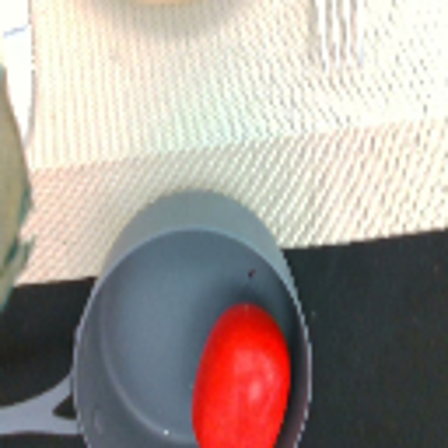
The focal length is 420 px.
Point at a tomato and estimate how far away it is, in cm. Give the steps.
Location: (243, 376)
Edges: (197, 376), (288, 376)
Apparent size = 288 - 197 = 91 px
True size ≈ 4.6 cm
Distance = focal length · true size / apparent size = 420 · 4.6 / 91 = 21.2 cm
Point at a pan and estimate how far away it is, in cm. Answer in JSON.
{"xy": [148, 316], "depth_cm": 23.1}
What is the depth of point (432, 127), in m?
0.205
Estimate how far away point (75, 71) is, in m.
0.206
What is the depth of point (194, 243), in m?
0.220
